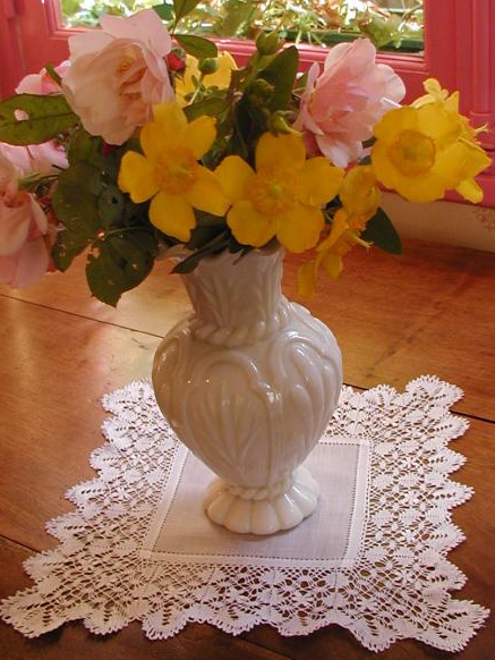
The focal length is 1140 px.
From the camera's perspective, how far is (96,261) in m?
0.79

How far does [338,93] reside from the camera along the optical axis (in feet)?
2.47

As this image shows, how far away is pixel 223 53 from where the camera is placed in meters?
0.85

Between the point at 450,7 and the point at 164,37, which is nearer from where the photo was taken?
the point at 164,37

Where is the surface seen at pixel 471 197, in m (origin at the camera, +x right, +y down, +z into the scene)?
(0.16, -0.09, 0.81)

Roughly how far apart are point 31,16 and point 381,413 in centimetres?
102

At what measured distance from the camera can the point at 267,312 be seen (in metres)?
0.88

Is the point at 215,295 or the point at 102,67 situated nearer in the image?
the point at 102,67

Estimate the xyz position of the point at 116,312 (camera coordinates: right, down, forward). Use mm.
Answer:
(-157, -21, 1368)

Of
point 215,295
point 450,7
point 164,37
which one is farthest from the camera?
point 450,7

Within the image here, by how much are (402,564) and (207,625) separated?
16cm

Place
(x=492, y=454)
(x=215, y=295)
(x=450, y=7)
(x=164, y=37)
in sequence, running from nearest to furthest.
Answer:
(x=164, y=37), (x=215, y=295), (x=492, y=454), (x=450, y=7)

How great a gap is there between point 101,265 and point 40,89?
144 millimetres

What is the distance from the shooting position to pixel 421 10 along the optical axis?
1.44 m

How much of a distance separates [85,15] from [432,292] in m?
0.80

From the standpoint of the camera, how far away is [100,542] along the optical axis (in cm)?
98

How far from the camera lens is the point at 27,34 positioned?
1.83 metres

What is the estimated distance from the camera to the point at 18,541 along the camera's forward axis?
1.00 m

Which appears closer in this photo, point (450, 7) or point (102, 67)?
point (102, 67)

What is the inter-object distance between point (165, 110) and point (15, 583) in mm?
440

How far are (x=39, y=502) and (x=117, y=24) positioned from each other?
1.60 feet

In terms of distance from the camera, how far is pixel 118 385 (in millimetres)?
1216

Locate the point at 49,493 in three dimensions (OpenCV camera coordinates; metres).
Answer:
(-0.18, 0.15, 1.05)
